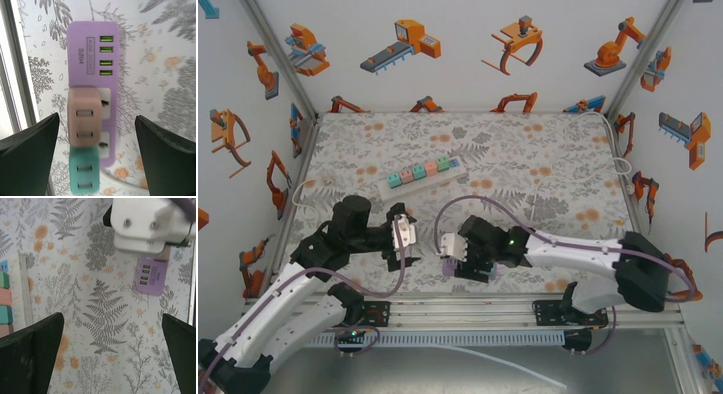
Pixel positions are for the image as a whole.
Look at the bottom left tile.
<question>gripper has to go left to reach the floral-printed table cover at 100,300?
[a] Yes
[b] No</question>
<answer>[a]</answer>
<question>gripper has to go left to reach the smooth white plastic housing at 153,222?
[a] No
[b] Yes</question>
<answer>[a]</answer>
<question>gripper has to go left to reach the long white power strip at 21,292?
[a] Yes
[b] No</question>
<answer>[a]</answer>
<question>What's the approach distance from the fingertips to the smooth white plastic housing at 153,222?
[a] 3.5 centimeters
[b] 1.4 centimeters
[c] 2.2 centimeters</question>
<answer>[a]</answer>
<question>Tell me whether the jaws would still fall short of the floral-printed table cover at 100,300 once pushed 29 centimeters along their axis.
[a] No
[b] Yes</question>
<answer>[a]</answer>
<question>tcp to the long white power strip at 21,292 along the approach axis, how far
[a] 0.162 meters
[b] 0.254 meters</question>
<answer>[a]</answer>
